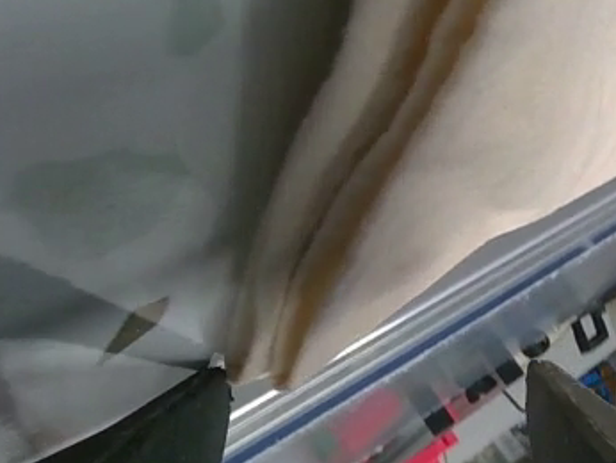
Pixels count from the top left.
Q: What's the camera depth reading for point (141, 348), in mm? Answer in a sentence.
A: Its depth is about 118mm.
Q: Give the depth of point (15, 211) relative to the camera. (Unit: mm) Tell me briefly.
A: Roughly 70mm.
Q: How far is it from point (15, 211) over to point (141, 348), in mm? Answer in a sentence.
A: It's about 53mm.
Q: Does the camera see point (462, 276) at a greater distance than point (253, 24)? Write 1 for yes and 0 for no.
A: 1
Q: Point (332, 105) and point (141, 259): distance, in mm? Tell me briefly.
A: Close to 33mm.
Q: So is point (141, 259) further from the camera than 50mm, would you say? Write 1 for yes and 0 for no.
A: 1
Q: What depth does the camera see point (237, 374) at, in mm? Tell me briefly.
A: Close to 142mm.
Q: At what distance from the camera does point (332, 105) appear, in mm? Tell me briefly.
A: About 77mm.
